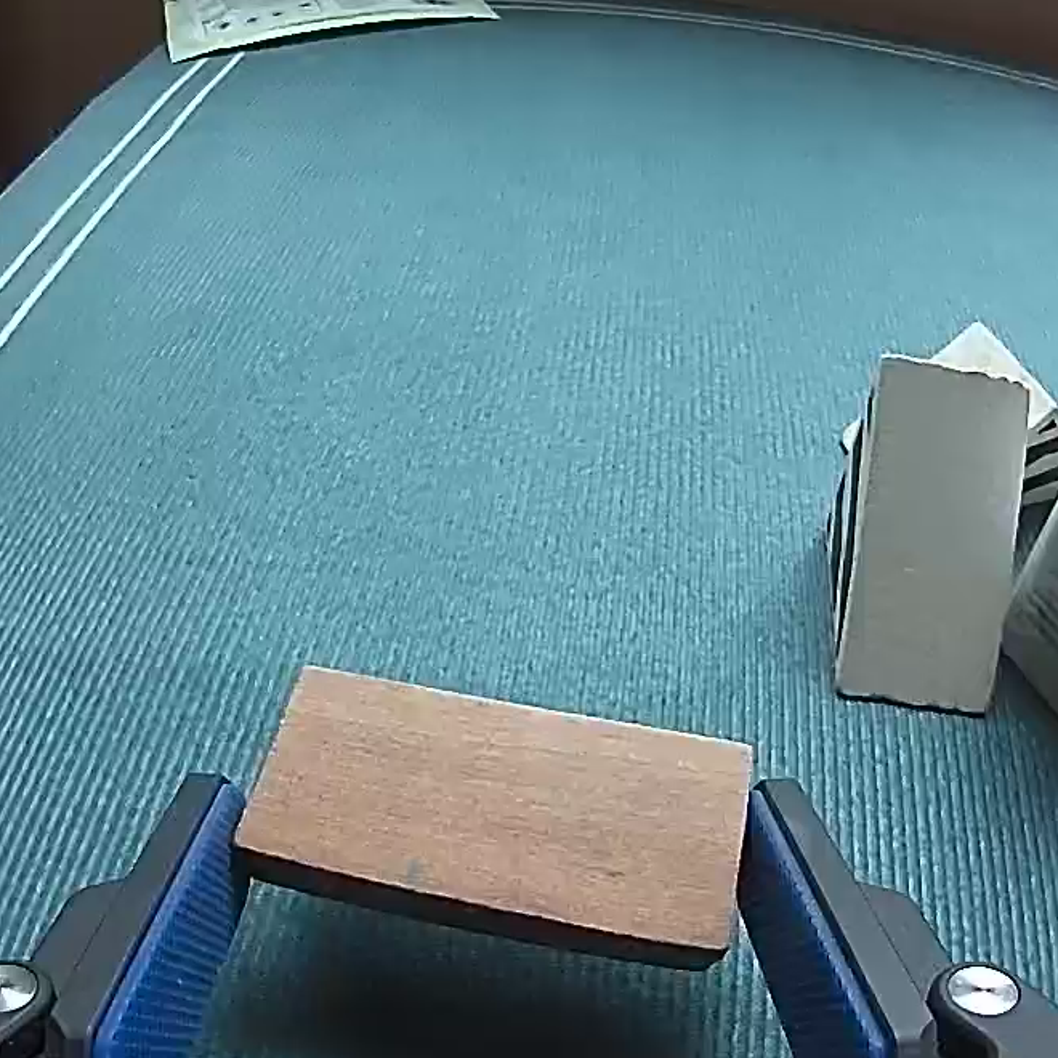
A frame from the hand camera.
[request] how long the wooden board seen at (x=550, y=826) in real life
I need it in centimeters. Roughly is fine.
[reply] 6 centimeters
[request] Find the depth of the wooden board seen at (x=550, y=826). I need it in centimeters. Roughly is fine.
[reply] 11 centimeters
